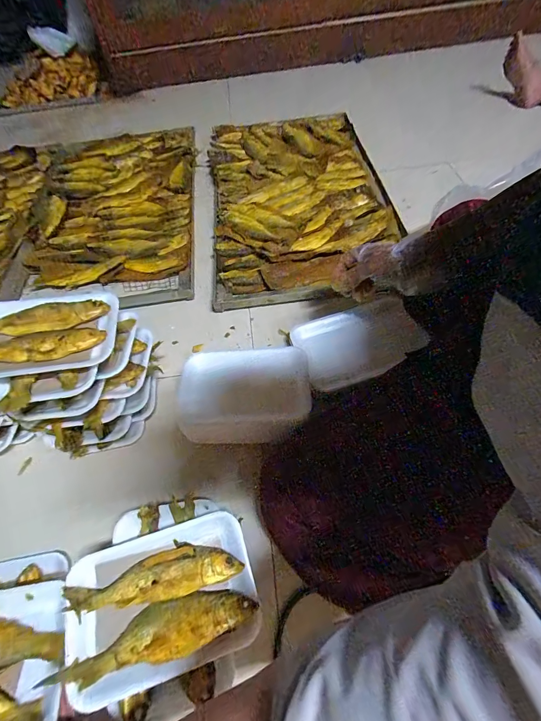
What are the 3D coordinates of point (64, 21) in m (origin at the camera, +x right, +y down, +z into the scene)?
(-0.859, -1.414, 1.442)

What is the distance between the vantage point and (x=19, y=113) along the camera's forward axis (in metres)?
1.39

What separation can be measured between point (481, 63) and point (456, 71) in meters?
0.07

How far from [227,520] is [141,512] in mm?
107

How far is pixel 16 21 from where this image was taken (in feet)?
4.58

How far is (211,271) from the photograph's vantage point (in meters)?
0.78

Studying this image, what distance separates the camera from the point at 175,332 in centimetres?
67.2

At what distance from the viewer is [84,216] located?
2.952 ft

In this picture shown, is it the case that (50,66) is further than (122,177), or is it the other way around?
(50,66)

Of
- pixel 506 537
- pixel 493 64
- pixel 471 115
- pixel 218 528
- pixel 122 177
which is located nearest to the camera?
pixel 506 537

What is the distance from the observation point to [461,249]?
0.45 metres

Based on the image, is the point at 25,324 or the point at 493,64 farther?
the point at 493,64

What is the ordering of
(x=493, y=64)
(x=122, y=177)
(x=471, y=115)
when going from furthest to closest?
(x=471, y=115), (x=493, y=64), (x=122, y=177)

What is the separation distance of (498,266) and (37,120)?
179.2 cm

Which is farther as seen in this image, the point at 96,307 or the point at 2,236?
the point at 2,236

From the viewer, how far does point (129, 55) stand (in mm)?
1393

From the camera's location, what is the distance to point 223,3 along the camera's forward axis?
108.2 cm

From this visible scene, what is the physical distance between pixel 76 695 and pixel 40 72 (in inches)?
76.84

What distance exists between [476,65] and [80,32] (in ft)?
5.50

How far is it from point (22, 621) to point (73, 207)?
91.4 cm

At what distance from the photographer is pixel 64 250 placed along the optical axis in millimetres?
817

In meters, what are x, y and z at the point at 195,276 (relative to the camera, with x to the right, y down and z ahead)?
(-0.164, -0.183, 0.751)

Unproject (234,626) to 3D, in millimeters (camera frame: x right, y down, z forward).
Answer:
(-36, 264, 342)
